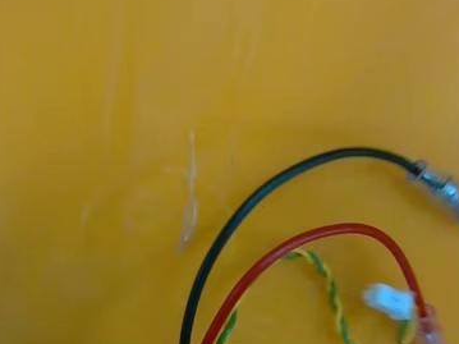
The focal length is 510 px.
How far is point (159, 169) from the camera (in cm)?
10.3
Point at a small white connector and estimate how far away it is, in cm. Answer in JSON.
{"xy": [399, 306], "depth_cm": 11.5}
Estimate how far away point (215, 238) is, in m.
0.109
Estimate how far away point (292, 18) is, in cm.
9.4
